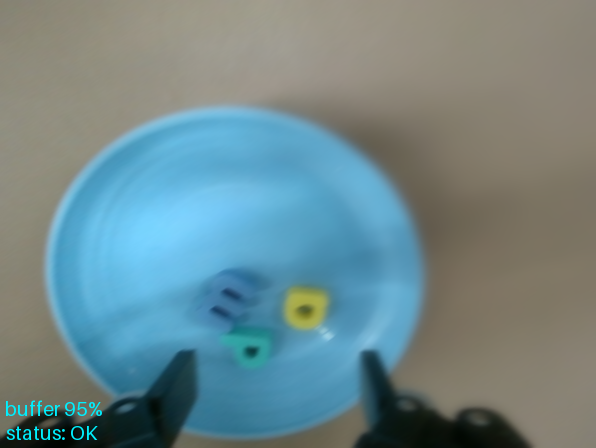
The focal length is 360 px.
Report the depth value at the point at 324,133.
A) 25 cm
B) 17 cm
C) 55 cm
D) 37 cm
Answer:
B) 17 cm
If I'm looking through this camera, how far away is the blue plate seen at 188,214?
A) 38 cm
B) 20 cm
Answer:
B) 20 cm
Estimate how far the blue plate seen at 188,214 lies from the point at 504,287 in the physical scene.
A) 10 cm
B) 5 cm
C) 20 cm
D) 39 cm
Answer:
C) 20 cm
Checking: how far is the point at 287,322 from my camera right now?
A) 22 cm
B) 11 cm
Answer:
A) 22 cm
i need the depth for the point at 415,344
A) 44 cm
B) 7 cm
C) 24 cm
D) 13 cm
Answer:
C) 24 cm
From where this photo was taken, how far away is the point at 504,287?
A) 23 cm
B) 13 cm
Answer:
A) 23 cm
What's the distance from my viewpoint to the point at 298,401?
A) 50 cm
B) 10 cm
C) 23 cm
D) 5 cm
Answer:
C) 23 cm
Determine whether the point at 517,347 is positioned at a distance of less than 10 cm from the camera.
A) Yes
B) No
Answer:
B) No
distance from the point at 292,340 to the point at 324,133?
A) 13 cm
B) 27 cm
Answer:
A) 13 cm
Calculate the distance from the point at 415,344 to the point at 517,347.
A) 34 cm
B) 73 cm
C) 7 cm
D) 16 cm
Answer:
C) 7 cm
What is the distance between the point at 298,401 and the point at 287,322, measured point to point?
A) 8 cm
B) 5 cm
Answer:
B) 5 cm
